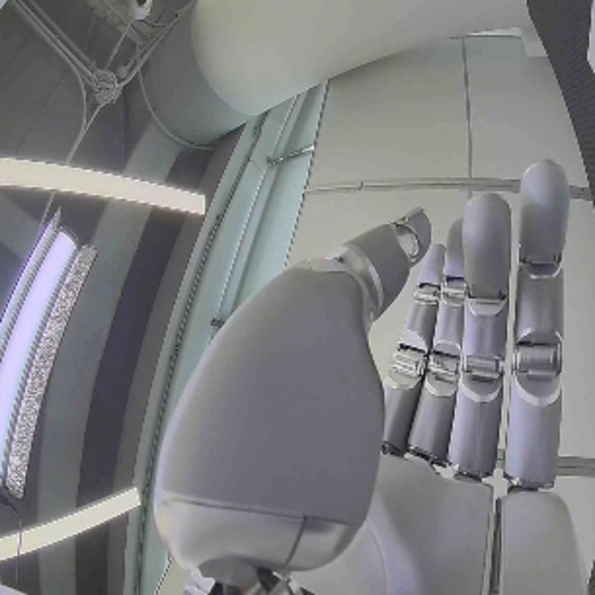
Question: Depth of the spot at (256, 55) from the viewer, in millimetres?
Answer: The spot at (256, 55) sits about 1252 millimetres away.

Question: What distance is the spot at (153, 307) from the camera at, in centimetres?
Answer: Maybe 161.0 centimetres.

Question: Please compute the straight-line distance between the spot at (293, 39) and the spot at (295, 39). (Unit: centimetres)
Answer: Looks like 1.0 centimetres.

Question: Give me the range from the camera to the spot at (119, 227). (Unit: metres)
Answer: 1.497 metres.

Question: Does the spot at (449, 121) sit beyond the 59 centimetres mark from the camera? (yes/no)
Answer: Yes

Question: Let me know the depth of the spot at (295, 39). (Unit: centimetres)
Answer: That's 114.3 centimetres.

